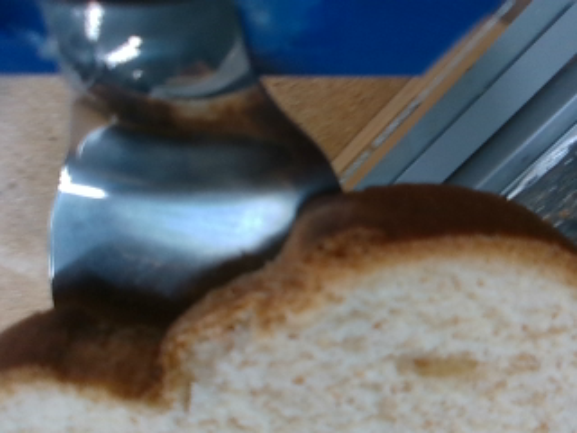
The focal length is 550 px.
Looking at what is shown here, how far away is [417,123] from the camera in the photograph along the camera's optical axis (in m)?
0.197

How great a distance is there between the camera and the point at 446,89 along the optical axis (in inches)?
7.50

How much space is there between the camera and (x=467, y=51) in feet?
0.609

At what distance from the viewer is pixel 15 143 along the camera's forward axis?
9.80 inches

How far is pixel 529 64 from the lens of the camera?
0.182 metres

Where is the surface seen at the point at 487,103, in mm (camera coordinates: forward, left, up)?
(188, -65, 37)

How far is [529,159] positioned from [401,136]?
0.043 meters

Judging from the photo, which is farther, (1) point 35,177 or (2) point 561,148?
(1) point 35,177

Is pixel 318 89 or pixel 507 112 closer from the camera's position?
pixel 507 112

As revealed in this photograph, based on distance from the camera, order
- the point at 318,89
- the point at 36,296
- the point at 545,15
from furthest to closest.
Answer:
the point at 36,296 → the point at 318,89 → the point at 545,15

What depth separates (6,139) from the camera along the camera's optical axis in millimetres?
247

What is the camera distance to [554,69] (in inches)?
7.19

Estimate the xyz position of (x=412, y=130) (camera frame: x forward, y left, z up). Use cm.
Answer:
(19.8, -4.1, 3.0)

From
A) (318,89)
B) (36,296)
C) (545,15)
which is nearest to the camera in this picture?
(545,15)

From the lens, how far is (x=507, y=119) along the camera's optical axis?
190 mm

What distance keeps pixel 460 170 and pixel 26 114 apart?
0.184m

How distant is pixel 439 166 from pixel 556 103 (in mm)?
42

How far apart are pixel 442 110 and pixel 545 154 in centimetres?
3.7

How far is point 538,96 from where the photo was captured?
185 mm

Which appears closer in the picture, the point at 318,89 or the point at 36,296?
the point at 318,89

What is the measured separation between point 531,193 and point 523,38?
51mm

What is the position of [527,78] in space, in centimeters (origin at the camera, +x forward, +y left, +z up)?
(18.4, -7.6, 4.5)
